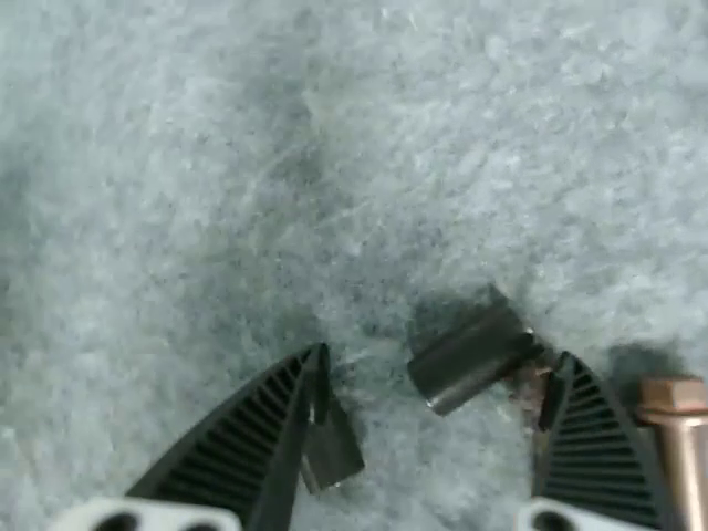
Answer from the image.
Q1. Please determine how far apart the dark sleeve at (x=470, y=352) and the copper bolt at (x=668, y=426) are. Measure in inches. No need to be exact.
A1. 2 in.

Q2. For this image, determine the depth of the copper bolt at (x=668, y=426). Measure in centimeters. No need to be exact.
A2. 11 cm.

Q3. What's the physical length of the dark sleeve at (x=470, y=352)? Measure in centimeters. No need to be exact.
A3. 3 cm.

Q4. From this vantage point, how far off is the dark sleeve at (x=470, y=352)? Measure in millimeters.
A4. 128 mm.

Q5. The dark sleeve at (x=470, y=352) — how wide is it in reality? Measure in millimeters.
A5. 17 mm.

